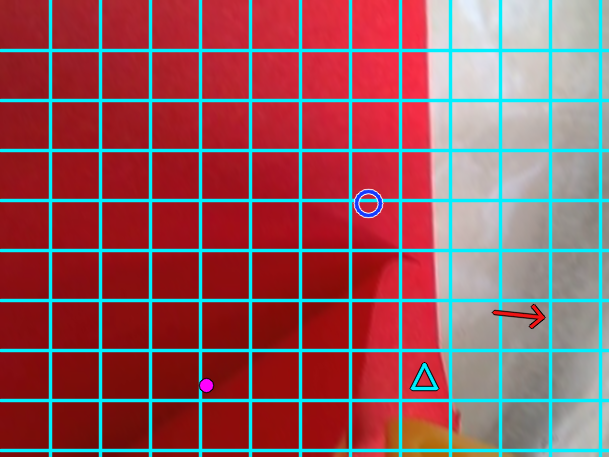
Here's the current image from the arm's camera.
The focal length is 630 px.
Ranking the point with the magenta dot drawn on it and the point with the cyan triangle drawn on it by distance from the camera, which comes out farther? the point with the cyan triangle drawn on it
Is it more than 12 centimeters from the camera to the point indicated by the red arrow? yes
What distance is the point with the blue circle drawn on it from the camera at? 8.7 centimeters
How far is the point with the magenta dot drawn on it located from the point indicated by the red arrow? 10.3 centimeters
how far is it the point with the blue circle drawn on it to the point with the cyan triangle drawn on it 4.1 centimeters
